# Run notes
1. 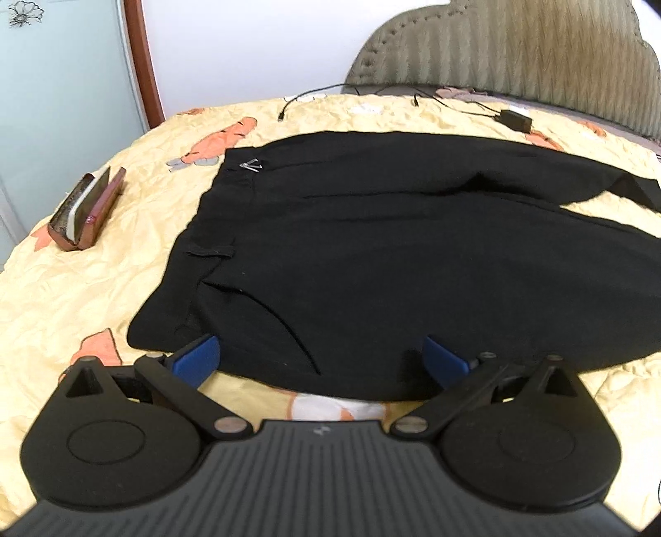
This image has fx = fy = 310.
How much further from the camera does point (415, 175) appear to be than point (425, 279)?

About 9.6 cm.

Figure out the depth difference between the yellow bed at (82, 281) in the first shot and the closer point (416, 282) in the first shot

About 3.4 cm.

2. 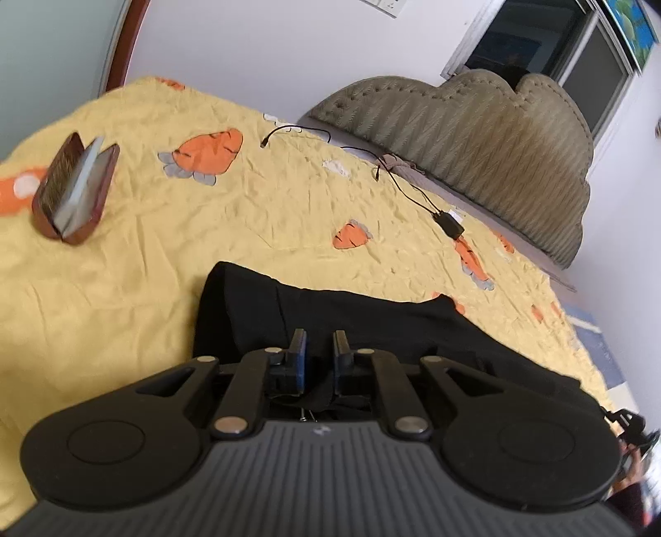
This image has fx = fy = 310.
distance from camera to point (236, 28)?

About 80.1 cm.

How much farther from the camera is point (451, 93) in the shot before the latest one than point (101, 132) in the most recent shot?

57.0 cm.

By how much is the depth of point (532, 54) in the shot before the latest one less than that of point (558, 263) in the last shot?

98.8 cm.

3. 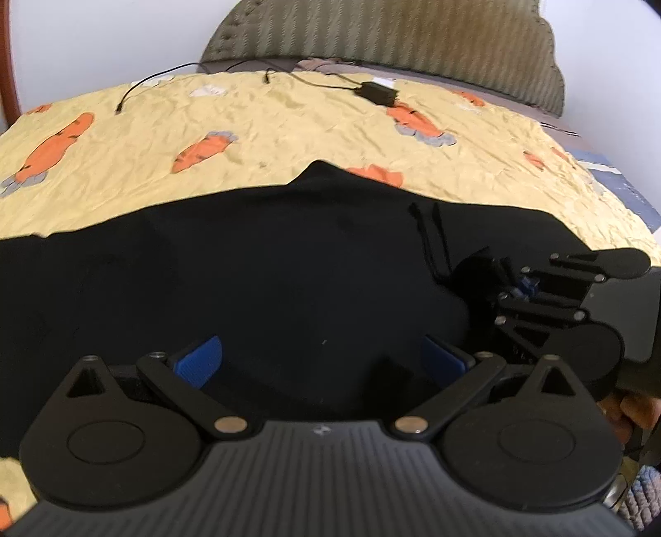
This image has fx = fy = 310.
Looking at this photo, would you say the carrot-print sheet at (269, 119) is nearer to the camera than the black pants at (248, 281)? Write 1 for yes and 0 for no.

0

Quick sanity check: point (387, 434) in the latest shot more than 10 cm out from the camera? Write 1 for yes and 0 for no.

0

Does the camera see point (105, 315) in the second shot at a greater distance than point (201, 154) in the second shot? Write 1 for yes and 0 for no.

0

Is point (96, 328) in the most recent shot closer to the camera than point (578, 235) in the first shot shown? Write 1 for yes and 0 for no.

1

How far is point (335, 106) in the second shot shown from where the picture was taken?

About 101.3 cm.

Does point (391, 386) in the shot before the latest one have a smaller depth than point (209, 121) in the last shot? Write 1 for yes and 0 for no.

1

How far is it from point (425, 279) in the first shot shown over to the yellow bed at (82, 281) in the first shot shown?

About 29.8 cm.

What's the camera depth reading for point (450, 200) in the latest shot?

About 31.3 cm.

